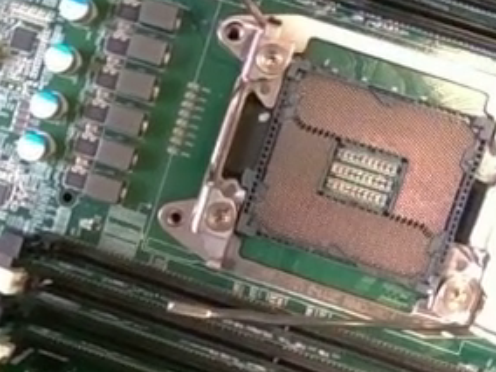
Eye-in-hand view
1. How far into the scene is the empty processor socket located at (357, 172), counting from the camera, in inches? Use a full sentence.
The empty processor socket located at (357, 172) appears at a camera distance of 7.7 in.
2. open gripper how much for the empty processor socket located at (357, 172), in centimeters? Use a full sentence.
To fit around the empty processor socket located at (357, 172), the fingers should spread 5.9 cm.
